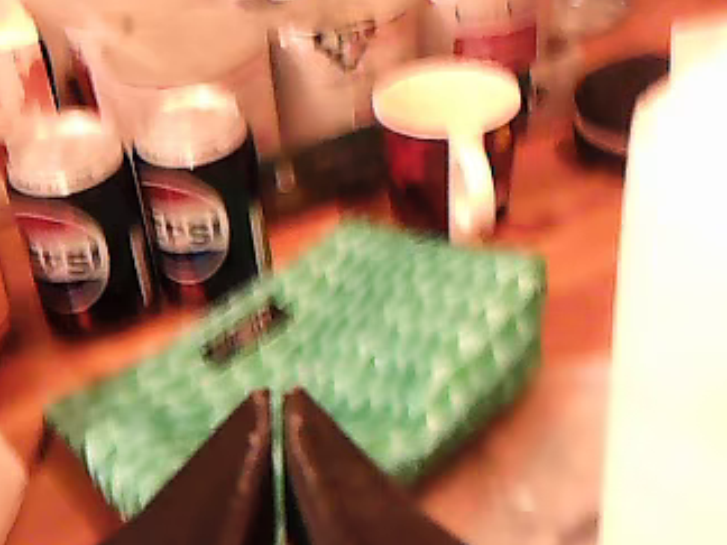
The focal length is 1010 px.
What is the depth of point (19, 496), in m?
0.459
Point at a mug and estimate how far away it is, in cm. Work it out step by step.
Position in the image: (447, 111)
Edges: (385, 141), (511, 158)
Span in pixels = √((511 - 385)² + (158 - 141)²) = 127 px
Real span ≈ 7.1 cm
Depth = focal length × real span / span in pixels = 1010 × 7.1 / 127 = 56.5 cm
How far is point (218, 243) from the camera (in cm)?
53.3
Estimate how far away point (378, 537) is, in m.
0.093
